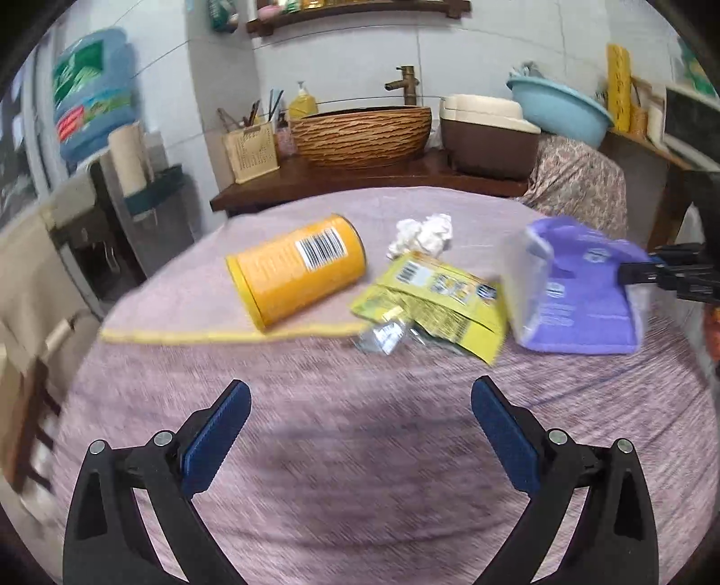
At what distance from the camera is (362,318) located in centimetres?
23.9

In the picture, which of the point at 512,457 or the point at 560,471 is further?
the point at 512,457

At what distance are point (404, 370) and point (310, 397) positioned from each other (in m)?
0.071

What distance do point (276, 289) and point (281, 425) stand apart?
10.2 cm

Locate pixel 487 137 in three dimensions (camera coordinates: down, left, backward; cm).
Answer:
(-32.9, -25.3, -44.2)

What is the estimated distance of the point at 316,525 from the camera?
0.120 metres

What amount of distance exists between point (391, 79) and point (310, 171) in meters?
0.496

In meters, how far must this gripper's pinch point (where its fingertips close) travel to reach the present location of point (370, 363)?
0.077

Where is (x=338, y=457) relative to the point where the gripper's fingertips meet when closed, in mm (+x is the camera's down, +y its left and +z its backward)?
(63, 14, -24)

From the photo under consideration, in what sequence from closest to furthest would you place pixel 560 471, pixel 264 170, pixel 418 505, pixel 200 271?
pixel 560 471, pixel 418 505, pixel 200 271, pixel 264 170

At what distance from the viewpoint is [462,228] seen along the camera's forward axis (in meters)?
0.340

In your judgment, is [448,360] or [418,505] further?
[448,360]

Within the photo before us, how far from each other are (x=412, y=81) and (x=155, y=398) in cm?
98.0

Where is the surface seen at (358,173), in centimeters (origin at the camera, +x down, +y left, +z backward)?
(-29.2, 0.6, -58.0)

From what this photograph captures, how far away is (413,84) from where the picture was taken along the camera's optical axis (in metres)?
0.668

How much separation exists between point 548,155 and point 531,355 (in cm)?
57.3

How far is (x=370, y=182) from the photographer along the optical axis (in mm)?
553

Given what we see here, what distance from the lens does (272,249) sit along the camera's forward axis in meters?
0.216

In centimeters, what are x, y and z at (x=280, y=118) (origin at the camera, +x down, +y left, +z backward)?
(-64.0, 28.2, -78.1)

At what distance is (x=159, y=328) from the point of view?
0.809ft

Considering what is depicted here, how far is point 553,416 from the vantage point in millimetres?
152

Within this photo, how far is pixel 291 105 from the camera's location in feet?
2.473

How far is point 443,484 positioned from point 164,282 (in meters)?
0.383

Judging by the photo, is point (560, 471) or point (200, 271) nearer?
point (560, 471)

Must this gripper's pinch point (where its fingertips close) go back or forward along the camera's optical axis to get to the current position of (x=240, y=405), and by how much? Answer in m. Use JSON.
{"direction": "back", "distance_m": 0.034}

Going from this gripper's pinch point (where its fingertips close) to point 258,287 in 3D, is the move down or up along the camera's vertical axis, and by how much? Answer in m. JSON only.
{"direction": "up", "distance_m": 0.046}

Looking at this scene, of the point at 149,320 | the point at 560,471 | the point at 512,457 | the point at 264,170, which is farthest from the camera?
the point at 264,170
